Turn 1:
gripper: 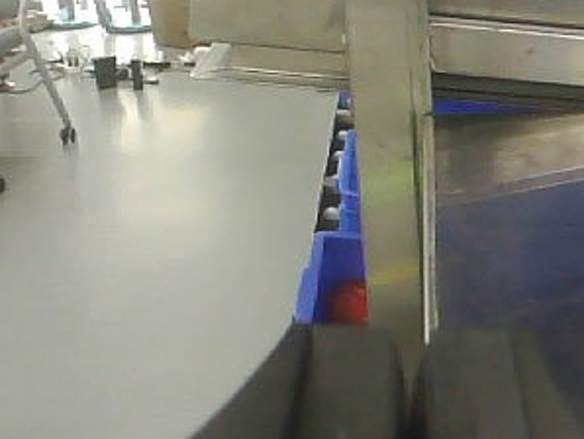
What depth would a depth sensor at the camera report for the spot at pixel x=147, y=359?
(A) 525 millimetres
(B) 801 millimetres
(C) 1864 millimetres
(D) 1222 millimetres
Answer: C
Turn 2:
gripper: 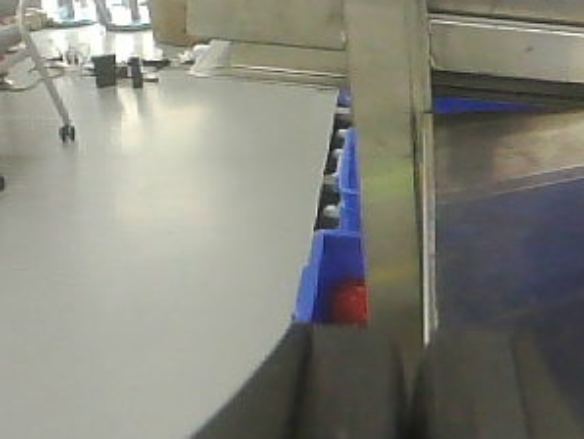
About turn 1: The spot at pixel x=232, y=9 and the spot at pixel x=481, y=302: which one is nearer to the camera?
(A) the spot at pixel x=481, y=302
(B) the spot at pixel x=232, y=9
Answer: A
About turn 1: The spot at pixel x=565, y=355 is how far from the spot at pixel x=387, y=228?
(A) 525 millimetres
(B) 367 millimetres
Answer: B
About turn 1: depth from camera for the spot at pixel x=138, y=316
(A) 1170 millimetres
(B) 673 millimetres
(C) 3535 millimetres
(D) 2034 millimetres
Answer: D
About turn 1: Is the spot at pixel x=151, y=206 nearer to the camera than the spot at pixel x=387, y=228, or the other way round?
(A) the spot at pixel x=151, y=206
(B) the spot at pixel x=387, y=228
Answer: B
